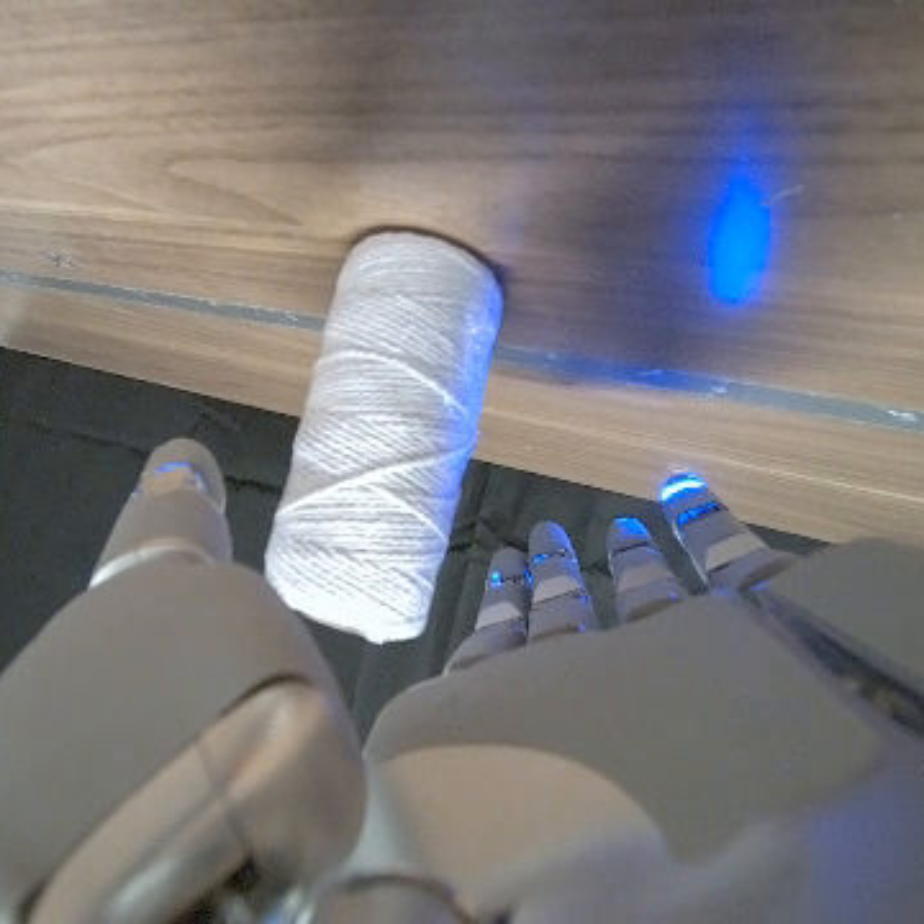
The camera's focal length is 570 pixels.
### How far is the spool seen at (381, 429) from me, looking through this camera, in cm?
14.4 cm

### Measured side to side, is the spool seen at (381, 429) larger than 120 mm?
No

